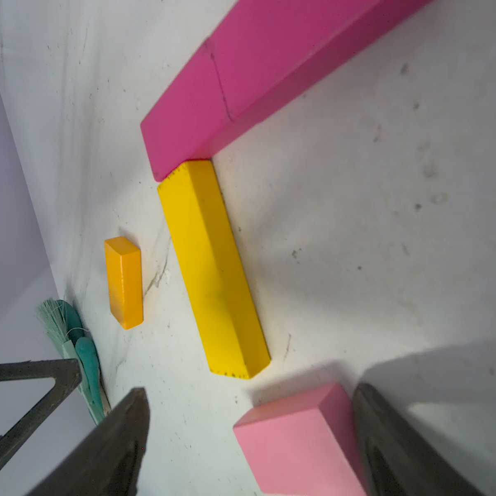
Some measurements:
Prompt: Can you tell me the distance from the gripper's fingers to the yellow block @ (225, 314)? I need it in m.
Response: 0.036 meters

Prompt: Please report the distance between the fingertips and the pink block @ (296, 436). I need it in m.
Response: 0.025 meters

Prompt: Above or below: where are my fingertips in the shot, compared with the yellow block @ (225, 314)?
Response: below

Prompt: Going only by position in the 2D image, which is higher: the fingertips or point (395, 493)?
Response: the fingertips

